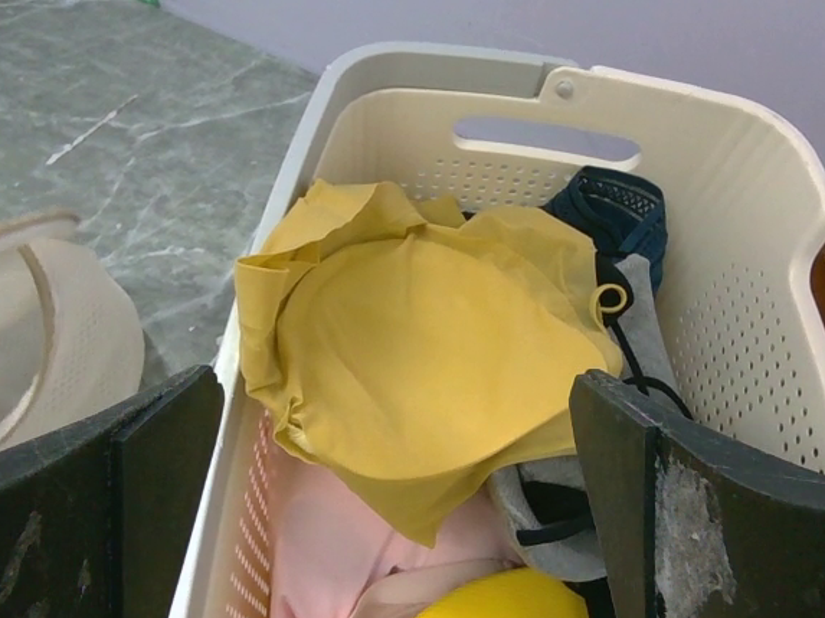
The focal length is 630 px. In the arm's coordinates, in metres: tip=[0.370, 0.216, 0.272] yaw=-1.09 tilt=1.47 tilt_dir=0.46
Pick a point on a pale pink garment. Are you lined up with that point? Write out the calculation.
Pale pink garment: at (341, 549)
Going straight down, the gripper lands at: (375, 493)
Gap right in the image: about -0.011 m
Gap up in the image: about -0.008 m
Image right, in the arm's axes = (cos(yaw), sin(yaw)) = (cos(-1.09), sin(-1.09)) = (0.462, -0.887)
Image up, in the arm's axes = (-sin(yaw), cos(yaw)) = (0.887, 0.462)
Move = gap right * image right + gap up * image up = -0.011 * (0.462, -0.887) + (-0.008) * (0.887, 0.462) = (-0.012, 0.006) m
Target = tip + move = (0.370, 0.216) + (-0.012, 0.006) = (0.358, 0.222) m
Length of the move = sqrt((-0.012)^2 + 0.006^2) = 0.013 m
Lined up (within 0.02 m)? 0.013 < 0.02, so yes
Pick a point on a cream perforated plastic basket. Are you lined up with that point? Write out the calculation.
Cream perforated plastic basket: at (727, 157)
Going straight down, the gripper lands at: (375, 493)
Gap right in the image: about 0.195 m
Gap up in the image: about 0.203 m
Image right, in the arm's axes = (cos(yaw), sin(yaw)) = (cos(-1.09), sin(-1.09)) = (0.462, -0.887)
Image up, in the arm's axes = (-sin(yaw), cos(yaw)) = (0.887, 0.462)
Move = gap right * image right + gap up * image up = 0.195 * (0.462, -0.887) + 0.203 * (0.887, 0.462) = (0.270, -0.079) m
Target = tip + move = (0.370, 0.216) + (0.270, -0.079) = (0.640, 0.137) m
Length of the move = sqrt(0.270^2 + (-0.079)^2) = 0.281 m
Lined up (within 0.02 m)? 0.281 >= 0.02, so no
